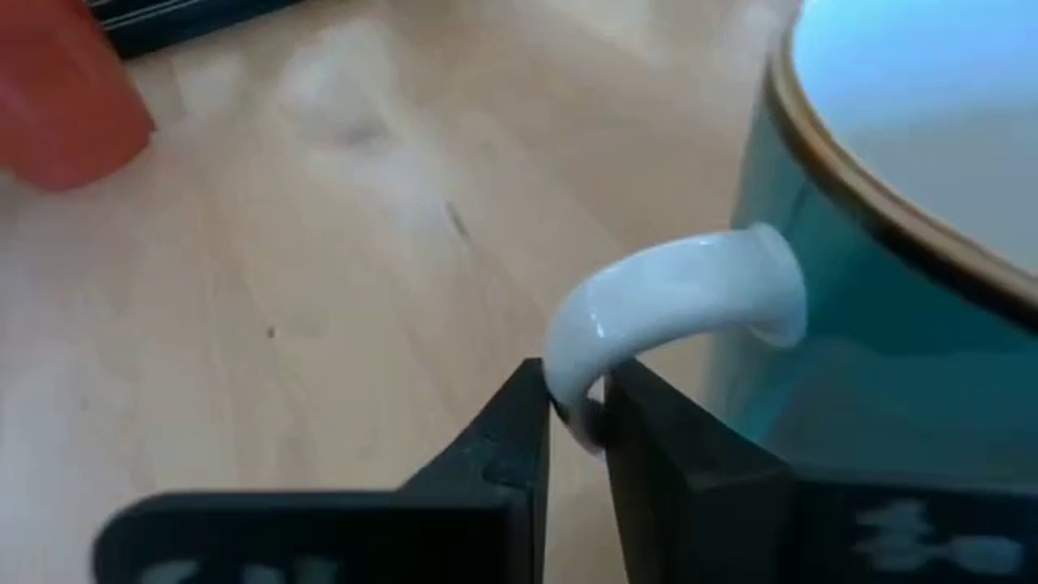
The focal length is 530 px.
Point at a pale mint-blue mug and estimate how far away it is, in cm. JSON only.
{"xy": [860, 292], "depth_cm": 7.6}
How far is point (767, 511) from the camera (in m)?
0.045
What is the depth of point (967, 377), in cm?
7.3
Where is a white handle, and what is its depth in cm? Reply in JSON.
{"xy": [719, 281], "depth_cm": 8.3}
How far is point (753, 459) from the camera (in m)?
0.064
